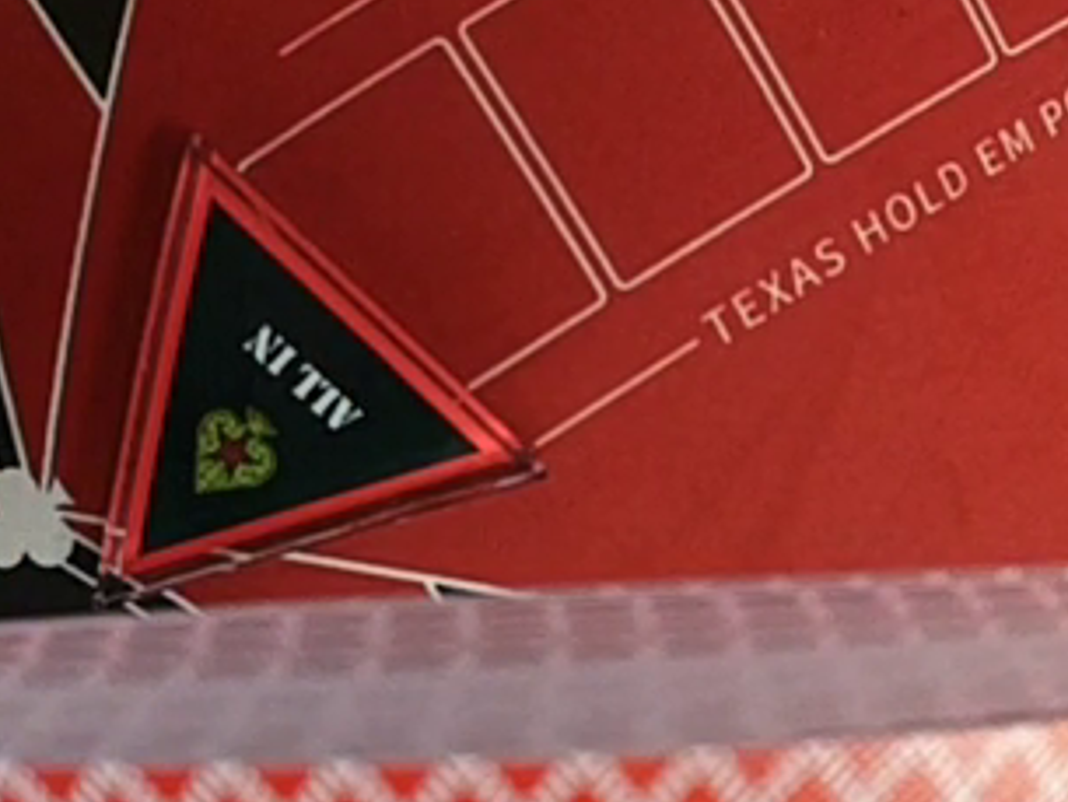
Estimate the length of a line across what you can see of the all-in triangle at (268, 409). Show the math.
Physical size ≈ 5.4 cm
Edge pixels: (118, 570), (369, 302)
Apparent size = √((369 - 118)² + (570 - 302)²) = 367 px
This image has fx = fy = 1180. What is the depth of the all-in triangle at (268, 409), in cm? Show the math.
Depth = focal length × physical size / apparent size = 1180 × 5.4 / 367 = 17.4 cm
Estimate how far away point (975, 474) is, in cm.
18.7
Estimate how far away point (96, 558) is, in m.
0.172
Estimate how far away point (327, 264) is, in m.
0.163
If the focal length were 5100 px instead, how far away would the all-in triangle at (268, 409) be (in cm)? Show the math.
Depth = focal length × physical size / apparent size = 5100 × 5.4 / 367 = 75.0 cm
